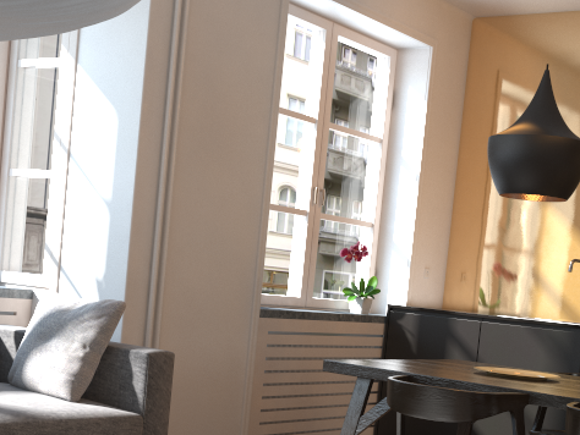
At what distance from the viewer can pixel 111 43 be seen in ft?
16.7

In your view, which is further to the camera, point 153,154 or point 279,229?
point 279,229

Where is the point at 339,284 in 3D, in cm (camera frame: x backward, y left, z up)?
(-5319, -244, -329)

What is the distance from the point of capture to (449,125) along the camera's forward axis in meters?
7.06

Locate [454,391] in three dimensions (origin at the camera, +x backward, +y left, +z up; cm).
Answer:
(-358, -55, -58)

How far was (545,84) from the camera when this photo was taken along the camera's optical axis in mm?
4417

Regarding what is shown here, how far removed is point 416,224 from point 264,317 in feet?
5.03

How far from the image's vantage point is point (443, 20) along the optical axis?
693cm

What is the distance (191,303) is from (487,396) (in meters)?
2.00

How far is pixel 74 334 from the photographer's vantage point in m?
4.29

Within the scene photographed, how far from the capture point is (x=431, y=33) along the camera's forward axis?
682 centimetres

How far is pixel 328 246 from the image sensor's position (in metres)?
52.9

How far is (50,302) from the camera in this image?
14.7 ft

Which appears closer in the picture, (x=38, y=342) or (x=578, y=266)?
(x=38, y=342)

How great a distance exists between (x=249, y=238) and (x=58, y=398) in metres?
1.64

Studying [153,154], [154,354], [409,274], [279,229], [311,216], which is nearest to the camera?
[154,354]

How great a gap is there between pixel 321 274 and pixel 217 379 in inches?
1862

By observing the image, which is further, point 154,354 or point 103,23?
point 103,23

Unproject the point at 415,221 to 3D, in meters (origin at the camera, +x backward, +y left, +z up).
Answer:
(-6.76, -0.78, -0.03)

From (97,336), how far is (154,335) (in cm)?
75

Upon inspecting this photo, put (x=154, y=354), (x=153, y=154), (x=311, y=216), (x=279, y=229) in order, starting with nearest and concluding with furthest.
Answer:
(x=154, y=354)
(x=153, y=154)
(x=311, y=216)
(x=279, y=229)

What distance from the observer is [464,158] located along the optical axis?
23.4ft

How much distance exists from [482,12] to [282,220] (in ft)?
146
